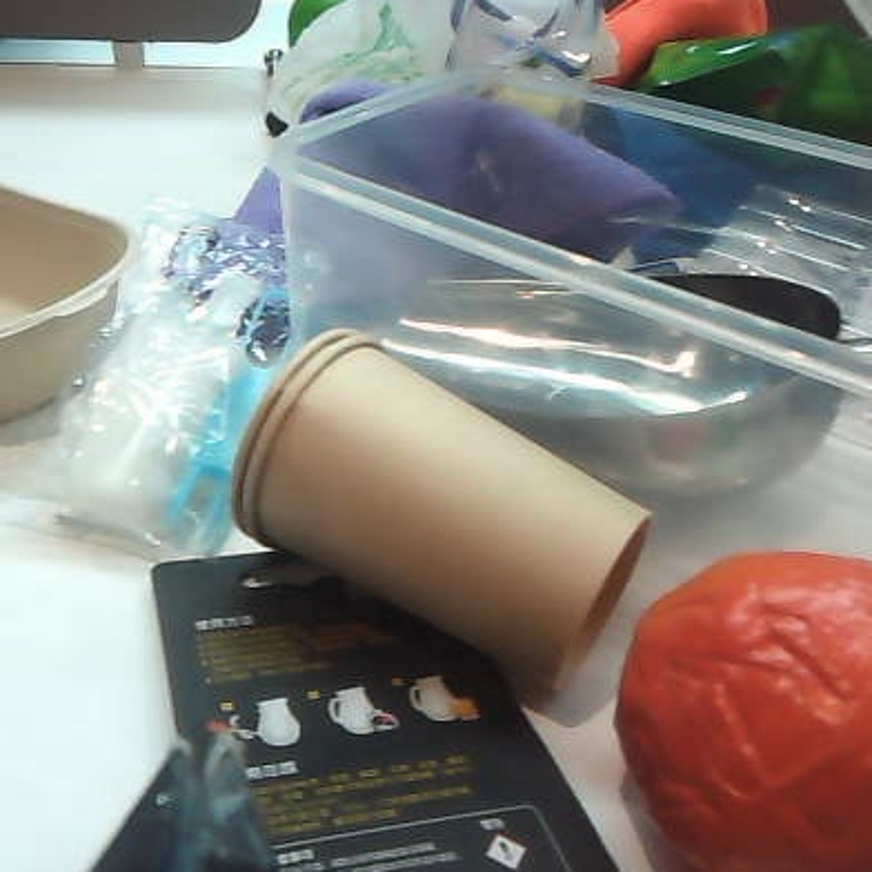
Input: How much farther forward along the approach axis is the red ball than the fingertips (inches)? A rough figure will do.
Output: 3 inches
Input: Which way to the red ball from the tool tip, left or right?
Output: Right
